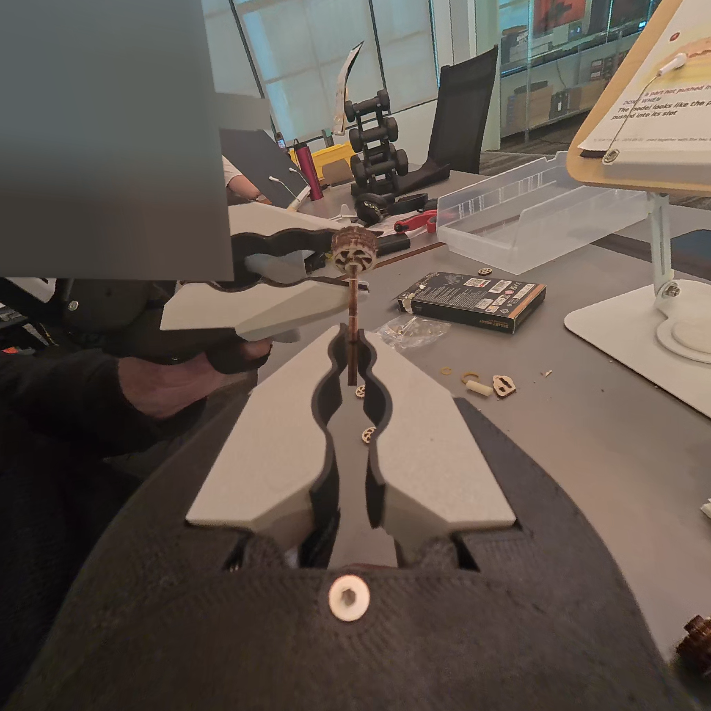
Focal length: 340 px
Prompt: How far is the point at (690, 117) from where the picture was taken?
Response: about 27.7 cm

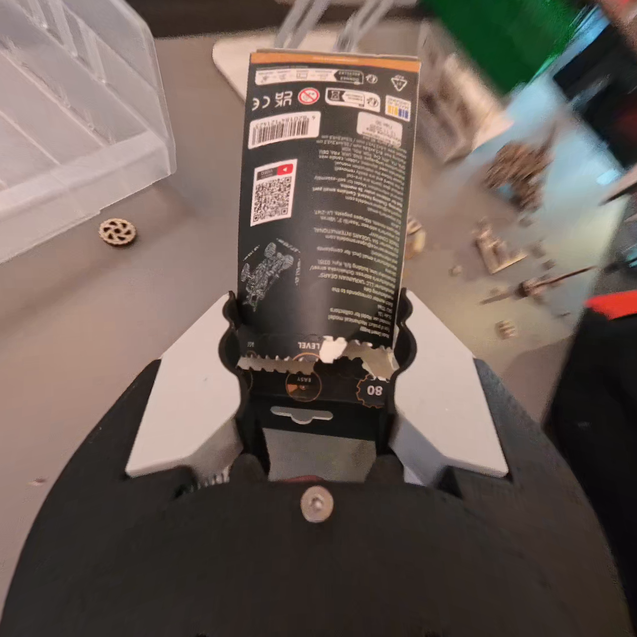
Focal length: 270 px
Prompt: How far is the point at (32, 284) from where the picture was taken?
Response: about 16.9 cm

